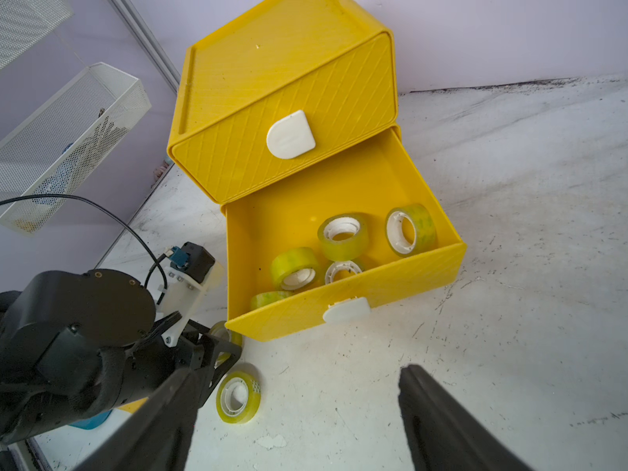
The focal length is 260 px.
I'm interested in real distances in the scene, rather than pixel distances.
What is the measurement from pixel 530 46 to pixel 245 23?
38.4 centimetres

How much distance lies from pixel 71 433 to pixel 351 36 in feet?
1.86

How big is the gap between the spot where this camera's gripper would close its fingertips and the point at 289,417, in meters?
0.23

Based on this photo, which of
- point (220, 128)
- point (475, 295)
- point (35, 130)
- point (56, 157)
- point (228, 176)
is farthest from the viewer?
point (56, 157)

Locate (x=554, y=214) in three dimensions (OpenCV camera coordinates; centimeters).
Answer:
(26.2, -2.2, 31.1)

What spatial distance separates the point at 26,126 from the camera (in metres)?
0.44

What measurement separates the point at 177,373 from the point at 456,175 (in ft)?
1.29

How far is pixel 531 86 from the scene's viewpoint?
40.8 cm

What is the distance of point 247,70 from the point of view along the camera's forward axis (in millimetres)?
232

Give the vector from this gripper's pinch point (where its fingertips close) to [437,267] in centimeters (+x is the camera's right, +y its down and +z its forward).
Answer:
(9.4, -2.8, 10.2)

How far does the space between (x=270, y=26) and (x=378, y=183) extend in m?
0.19

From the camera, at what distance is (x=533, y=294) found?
0.913 feet

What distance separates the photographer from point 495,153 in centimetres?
37.2

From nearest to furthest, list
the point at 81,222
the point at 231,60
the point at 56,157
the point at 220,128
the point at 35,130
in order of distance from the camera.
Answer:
the point at 220,128
the point at 231,60
the point at 35,130
the point at 56,157
the point at 81,222

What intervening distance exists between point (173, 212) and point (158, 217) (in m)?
0.04

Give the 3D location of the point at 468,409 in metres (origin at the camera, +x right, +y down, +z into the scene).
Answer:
(0.136, 0.144, 0.249)

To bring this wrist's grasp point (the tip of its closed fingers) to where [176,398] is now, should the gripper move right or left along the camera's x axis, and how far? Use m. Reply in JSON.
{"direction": "left", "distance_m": 0.036}

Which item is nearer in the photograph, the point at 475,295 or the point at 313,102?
the point at 313,102

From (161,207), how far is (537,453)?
0.66m

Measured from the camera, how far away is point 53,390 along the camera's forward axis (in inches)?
6.16

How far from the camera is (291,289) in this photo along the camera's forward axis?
248 millimetres

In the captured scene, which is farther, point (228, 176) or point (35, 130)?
point (35, 130)

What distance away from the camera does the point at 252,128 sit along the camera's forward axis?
0.21m

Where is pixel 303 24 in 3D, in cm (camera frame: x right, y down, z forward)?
(-1.1, -18.2, 24.0)

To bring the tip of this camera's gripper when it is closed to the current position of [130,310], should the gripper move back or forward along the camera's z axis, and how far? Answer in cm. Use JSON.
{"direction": "forward", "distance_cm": 7.4}

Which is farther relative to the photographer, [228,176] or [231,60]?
[231,60]

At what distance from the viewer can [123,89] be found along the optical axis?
518 millimetres
